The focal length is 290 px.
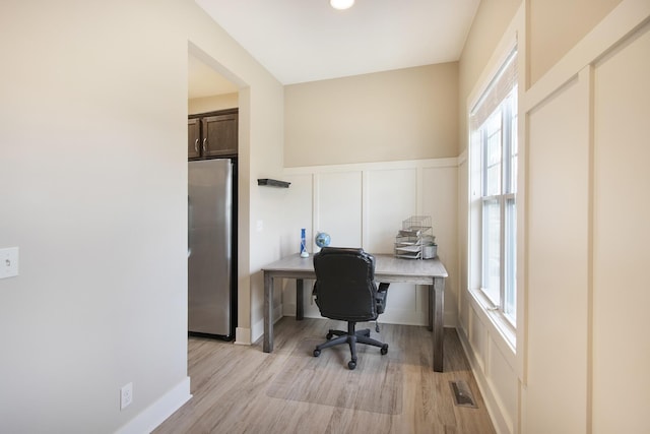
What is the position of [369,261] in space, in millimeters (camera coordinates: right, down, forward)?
(344, 348, 2246)

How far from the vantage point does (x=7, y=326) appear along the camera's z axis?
3.59 ft

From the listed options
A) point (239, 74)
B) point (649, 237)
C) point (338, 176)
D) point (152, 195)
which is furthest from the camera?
point (338, 176)

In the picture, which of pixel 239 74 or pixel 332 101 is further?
pixel 332 101

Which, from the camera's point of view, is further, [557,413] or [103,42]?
[103,42]

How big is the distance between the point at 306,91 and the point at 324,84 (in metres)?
0.24

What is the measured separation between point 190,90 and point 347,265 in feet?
9.42

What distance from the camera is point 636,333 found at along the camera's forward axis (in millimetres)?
677

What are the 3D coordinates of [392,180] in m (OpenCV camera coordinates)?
(0.78, -0.42, 3.32)

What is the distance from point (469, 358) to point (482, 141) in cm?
181

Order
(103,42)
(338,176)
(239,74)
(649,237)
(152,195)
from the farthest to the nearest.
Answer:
(338,176) > (239,74) > (152,195) > (103,42) > (649,237)

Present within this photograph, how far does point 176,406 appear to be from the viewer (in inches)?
74.6

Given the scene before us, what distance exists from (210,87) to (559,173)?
3529 mm

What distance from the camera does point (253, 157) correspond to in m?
2.92

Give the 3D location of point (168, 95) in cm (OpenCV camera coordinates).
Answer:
(-101, -79, 186)

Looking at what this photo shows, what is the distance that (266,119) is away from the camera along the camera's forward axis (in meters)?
3.21

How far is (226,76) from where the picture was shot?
264cm

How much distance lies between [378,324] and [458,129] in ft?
7.64

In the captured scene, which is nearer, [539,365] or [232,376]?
[539,365]

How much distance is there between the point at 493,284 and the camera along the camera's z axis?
218cm

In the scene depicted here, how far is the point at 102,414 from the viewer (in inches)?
56.9

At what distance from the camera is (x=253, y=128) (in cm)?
292

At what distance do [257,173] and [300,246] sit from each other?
1112mm
